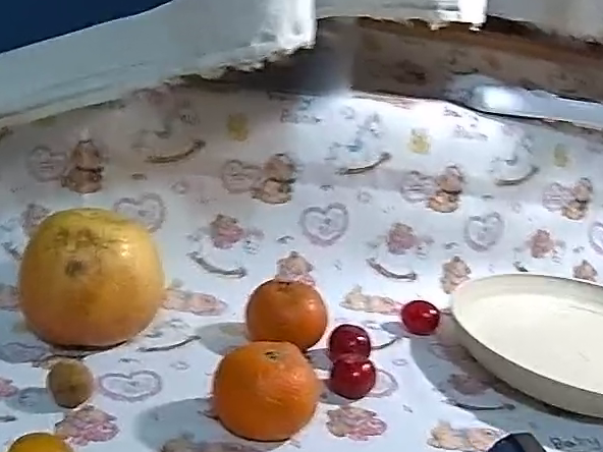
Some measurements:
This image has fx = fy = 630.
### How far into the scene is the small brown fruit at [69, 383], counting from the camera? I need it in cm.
Around 29.9 centimeters.

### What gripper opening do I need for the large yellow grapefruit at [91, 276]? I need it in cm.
About 8.7 centimeters, judging by the image.

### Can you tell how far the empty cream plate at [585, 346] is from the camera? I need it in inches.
14.6 inches from the camera.

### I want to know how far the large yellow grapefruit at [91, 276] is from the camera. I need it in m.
Somewhere near 0.335 meters.

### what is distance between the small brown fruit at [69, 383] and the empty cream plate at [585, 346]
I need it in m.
It comes to 0.334 meters.

